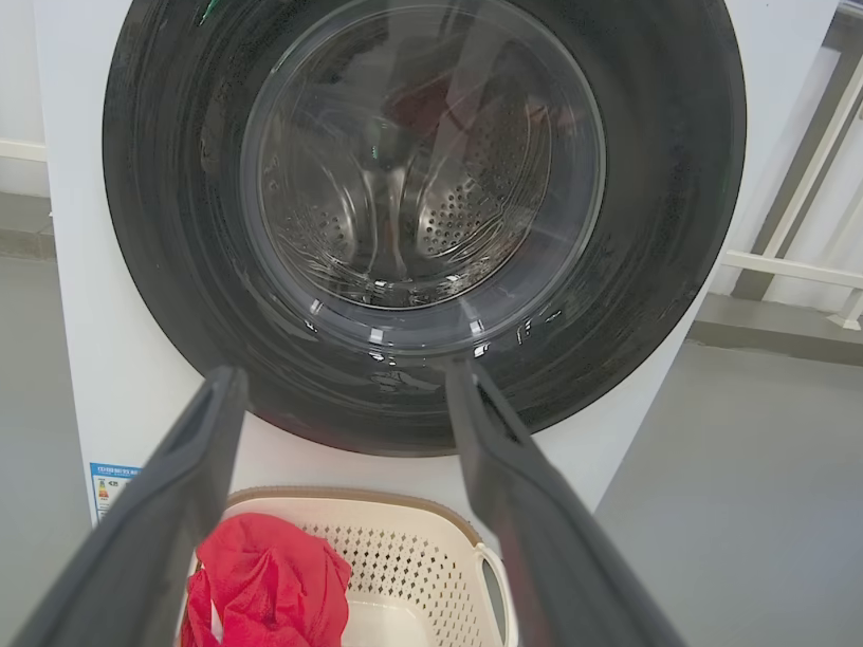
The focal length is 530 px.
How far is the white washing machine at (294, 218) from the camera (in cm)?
39.6
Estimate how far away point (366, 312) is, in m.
0.49
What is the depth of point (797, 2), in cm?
36.4
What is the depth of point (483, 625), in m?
0.46
